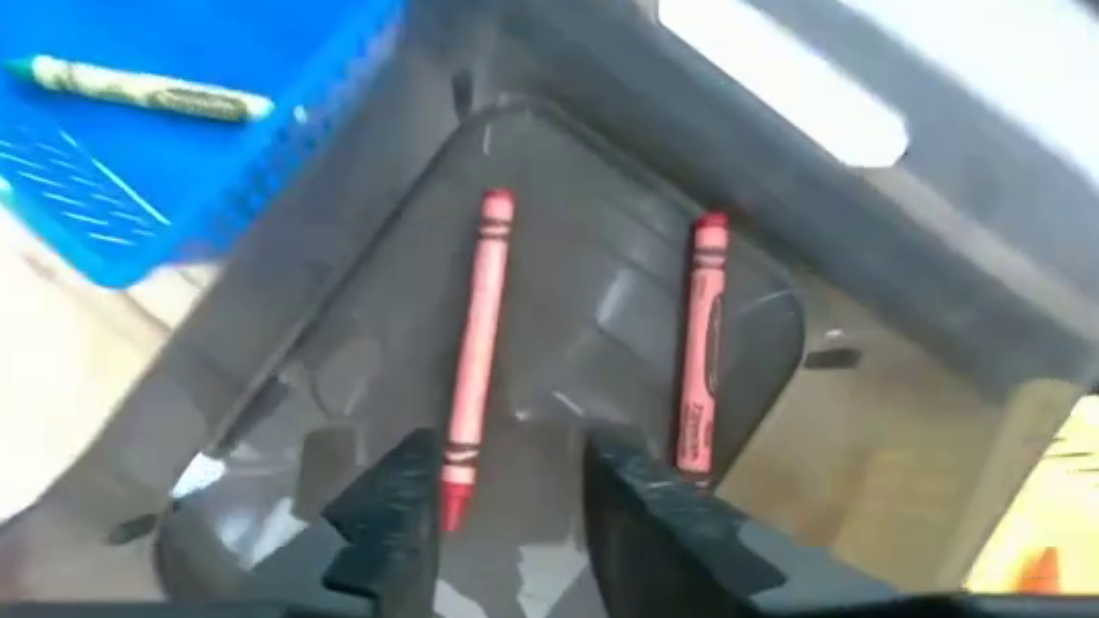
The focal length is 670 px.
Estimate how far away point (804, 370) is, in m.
0.186
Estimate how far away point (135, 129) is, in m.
0.190
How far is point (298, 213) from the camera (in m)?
0.172
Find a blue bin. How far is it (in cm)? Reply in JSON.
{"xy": [137, 184], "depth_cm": 18.9}
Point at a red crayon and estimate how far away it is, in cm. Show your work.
Position in the image: (496, 207)
Edges: (451, 531), (500, 190)
Apparent size = √((500 − 451)² + (531 − 190)²) = 345 px
Real size ≈ 9.7 cm
Distance from the camera = focal length × real size ÷ apparent size = 670 × 9.7 ÷ 345 = 18.8 cm
